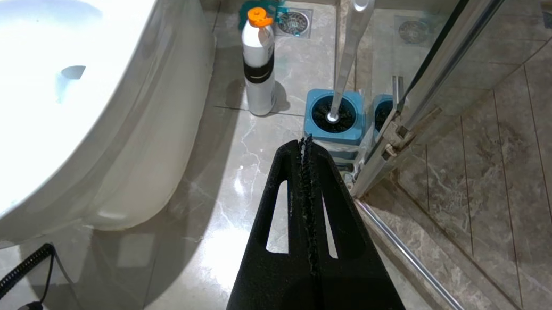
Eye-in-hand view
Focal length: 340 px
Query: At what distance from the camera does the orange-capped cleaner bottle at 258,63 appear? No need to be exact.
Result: About 649 millimetres.
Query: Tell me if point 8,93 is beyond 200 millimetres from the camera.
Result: Yep.
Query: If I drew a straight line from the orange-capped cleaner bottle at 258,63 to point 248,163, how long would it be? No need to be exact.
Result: About 221 millimetres.
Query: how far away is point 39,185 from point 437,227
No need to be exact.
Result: About 653 millimetres.
